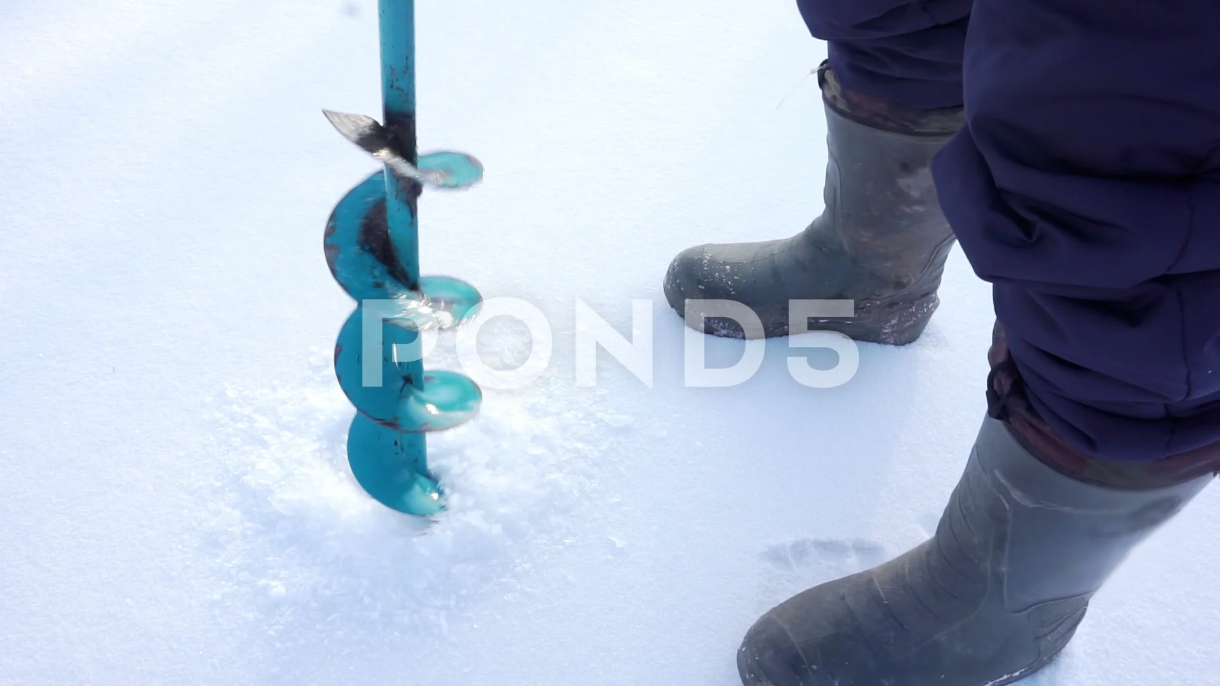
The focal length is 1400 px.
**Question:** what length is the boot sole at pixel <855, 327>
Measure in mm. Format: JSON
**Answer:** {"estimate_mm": 277}

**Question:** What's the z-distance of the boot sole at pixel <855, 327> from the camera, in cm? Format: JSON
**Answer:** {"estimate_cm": 154.8}

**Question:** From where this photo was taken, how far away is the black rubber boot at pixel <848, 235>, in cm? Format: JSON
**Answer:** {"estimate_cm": 148.7}

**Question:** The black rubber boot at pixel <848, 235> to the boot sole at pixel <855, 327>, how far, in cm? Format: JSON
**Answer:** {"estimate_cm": 11.5}

